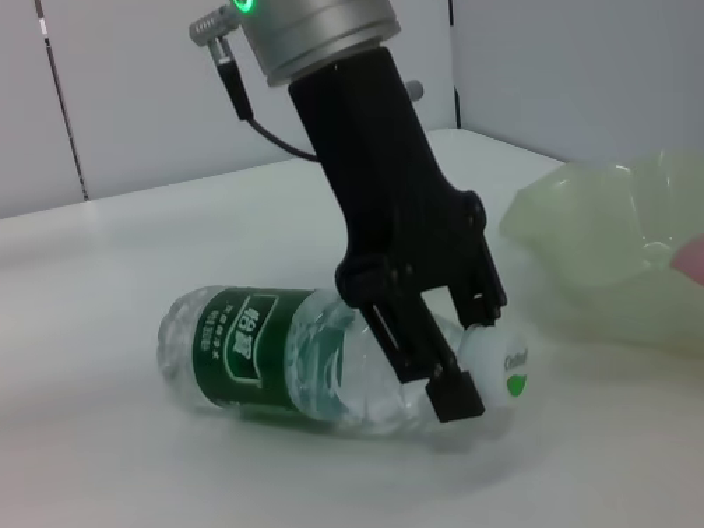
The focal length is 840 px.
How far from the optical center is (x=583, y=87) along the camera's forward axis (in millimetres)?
712

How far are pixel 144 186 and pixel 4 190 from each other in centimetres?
12.4

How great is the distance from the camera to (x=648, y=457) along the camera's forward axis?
1.160 feet

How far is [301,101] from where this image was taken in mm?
309

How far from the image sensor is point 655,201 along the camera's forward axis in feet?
1.795

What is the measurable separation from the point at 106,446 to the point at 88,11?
1.621 ft

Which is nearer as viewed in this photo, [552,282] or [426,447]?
[426,447]

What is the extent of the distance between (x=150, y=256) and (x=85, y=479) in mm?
286

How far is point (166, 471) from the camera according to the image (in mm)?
388

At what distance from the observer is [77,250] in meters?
0.686

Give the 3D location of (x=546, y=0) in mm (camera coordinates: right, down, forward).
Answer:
(170, -229, 731)

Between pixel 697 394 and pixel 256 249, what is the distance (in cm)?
35.2

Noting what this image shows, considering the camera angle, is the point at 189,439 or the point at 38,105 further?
the point at 38,105

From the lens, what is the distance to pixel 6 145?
0.791m

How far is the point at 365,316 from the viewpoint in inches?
12.15

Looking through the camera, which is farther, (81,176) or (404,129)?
(81,176)

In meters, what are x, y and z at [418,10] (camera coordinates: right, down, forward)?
(0.069, -0.265, 0.882)

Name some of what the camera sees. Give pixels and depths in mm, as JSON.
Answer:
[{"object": "cap", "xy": [500, 361], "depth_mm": 330}]
